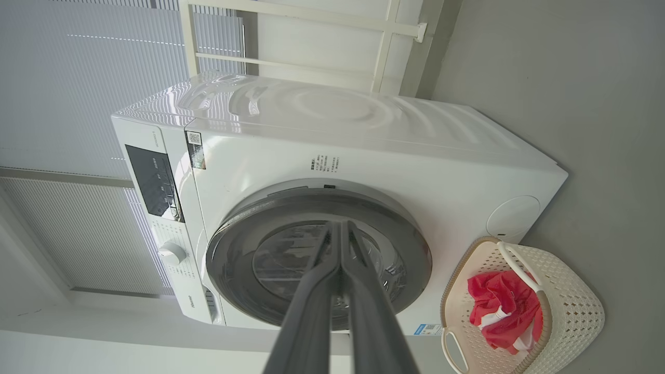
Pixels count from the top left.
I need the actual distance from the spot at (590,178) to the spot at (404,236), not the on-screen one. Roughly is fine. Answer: approx 38 cm
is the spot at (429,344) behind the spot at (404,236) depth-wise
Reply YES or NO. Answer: YES.
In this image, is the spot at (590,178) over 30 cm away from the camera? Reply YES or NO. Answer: YES.
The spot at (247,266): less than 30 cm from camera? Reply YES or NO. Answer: NO.
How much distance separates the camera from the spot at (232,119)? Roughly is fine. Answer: Around 46 cm.
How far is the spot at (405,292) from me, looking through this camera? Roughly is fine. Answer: I'd estimate 53 cm.
